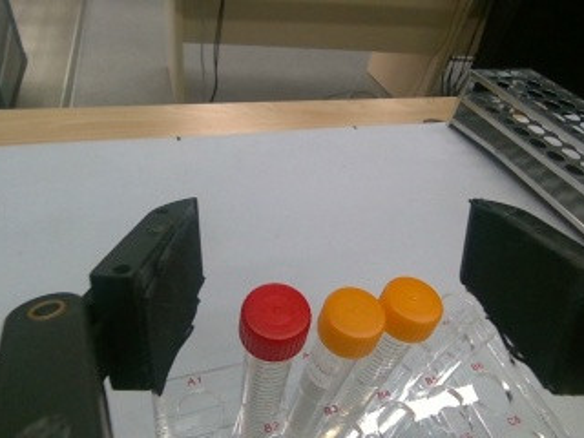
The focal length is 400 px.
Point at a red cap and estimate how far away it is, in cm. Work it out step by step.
Position in the image: (274, 323)
Endpoints: (274, 283), (274, 360)
Apparent size = 360 − 283 = 77 px
Physical size ≈ 2.2 cm
Distance = focal length × physical size / apparent size = 400 × 2.2 / 77 = 11.4 cm
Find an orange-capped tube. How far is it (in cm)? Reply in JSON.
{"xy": [353, 316], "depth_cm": 12.5}
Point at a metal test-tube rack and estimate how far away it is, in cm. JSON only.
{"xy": [548, 134], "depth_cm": 41.2}
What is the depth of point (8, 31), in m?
1.488
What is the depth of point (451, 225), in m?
0.359
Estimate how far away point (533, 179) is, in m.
0.404
